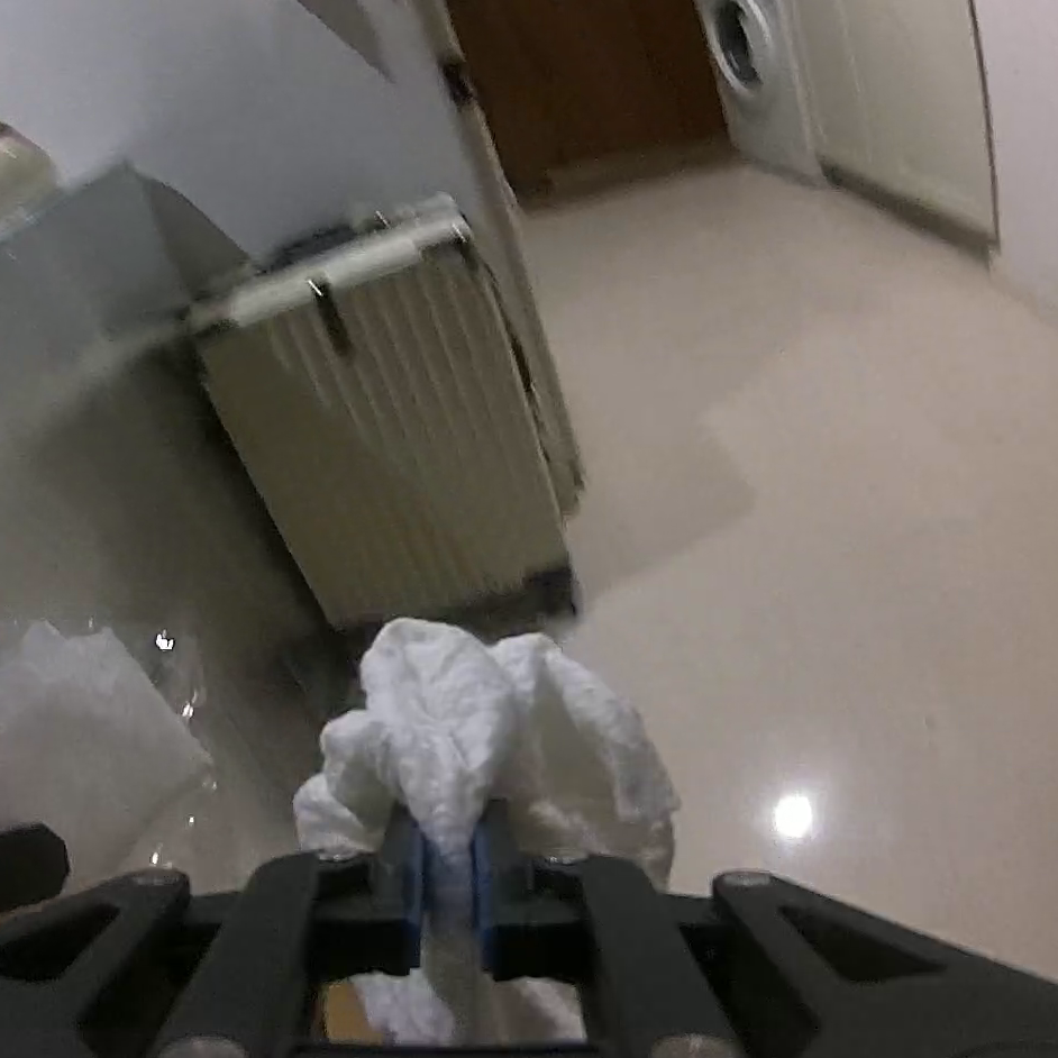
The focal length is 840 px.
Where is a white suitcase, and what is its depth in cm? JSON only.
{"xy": [365, 373], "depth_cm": 90.2}
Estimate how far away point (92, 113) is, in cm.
85.7
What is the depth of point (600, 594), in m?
1.153
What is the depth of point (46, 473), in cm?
56.4
